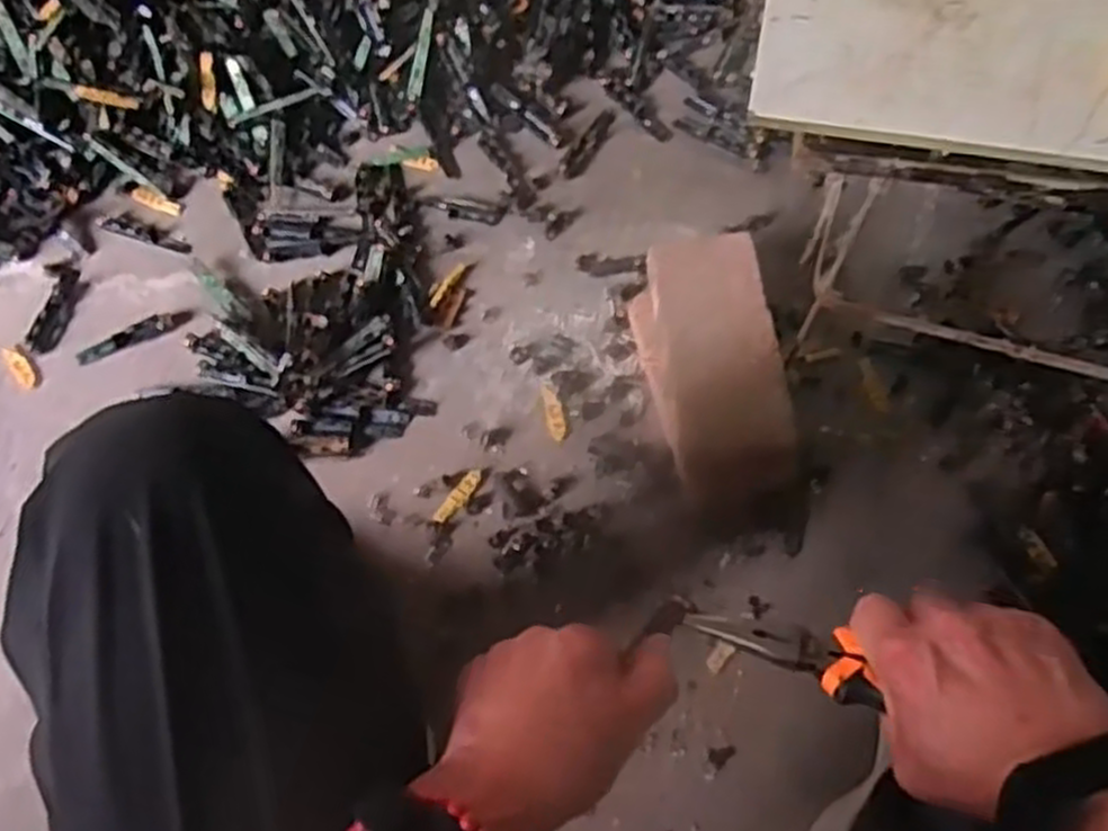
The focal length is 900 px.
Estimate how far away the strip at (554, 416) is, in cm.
91.7
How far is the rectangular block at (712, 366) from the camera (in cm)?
87.6
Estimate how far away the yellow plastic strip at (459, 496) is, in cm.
88.5
